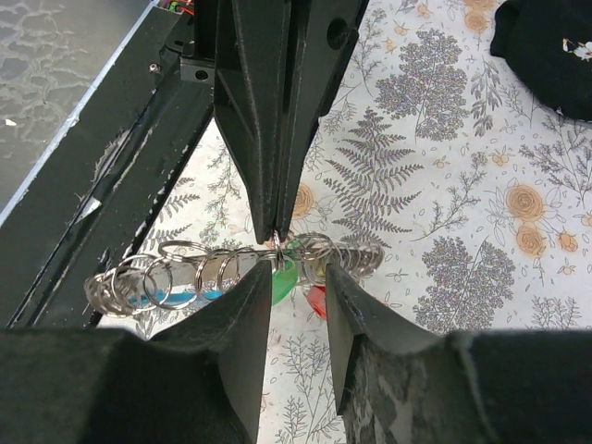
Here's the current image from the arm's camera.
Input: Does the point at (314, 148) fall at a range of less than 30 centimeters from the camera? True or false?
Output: False.
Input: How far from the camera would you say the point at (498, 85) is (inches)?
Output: Approximately 16 inches.
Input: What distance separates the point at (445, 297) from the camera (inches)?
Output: Somewhere near 13 inches.
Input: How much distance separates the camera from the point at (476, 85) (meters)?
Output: I'd estimate 0.41 meters.
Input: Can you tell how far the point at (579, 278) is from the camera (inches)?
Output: The camera is 14 inches from the point at (579, 278).
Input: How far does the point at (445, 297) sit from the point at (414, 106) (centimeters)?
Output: Just about 21 centimeters.
